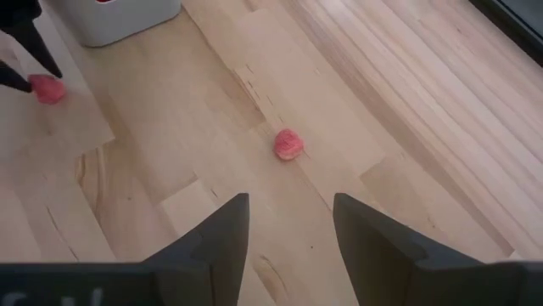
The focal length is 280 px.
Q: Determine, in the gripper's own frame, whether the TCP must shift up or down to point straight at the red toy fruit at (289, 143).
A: Down.
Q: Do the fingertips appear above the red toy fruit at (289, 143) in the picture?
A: No.
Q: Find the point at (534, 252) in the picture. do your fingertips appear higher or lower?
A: Higher.
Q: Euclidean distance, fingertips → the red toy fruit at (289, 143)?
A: Roughly 16.5 cm.
